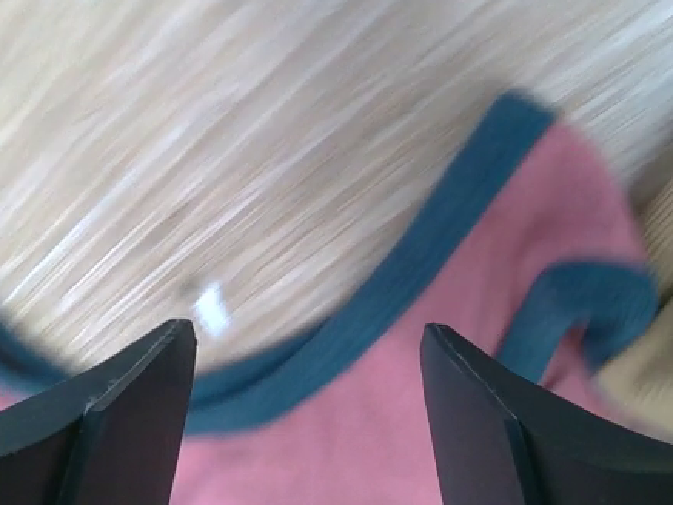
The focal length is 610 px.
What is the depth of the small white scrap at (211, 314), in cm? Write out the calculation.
Actual span: about 1.8 cm
Opposite edges: (203, 288), (218, 334)
Apparent span = sqrt((218 - 203)^2 + (334 - 288)^2) = 48 px
Distance = focal length * actual span / apparent span = 610 * 1.8 / 48 = 22.9 cm
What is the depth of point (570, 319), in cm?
17.2
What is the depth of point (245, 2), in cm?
19.1
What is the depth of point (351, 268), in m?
0.203
